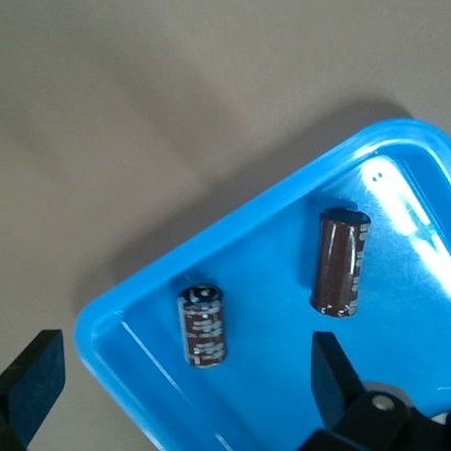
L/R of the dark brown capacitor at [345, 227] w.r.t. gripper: Right.
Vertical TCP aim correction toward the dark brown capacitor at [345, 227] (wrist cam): Up.
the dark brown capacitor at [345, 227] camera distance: 9 inches.
